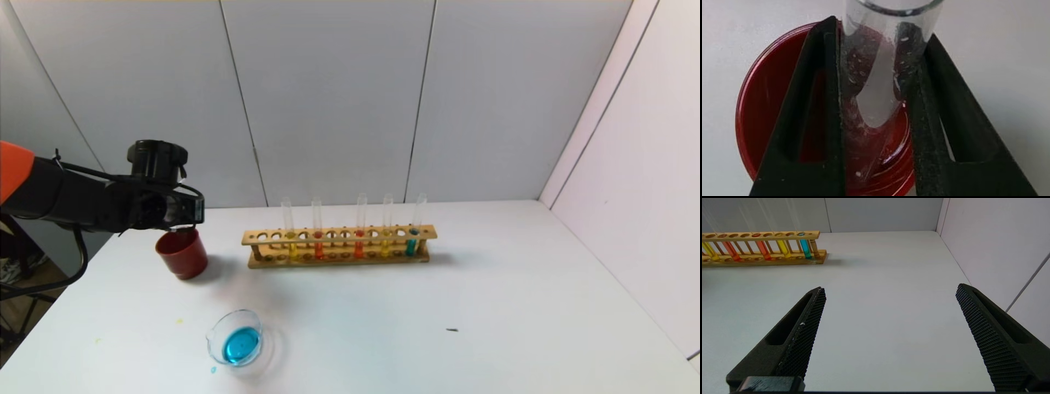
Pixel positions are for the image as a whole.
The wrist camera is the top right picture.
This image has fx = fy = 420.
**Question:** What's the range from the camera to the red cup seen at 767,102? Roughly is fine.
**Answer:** Roughly 185 mm.

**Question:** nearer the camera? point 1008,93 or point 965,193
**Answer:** Point 965,193.

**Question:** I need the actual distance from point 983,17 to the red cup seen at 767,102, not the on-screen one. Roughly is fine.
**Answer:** Roughly 148 mm.

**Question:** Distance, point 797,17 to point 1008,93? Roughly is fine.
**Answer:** Roughly 140 mm.

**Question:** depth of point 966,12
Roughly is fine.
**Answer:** Roughly 265 mm.

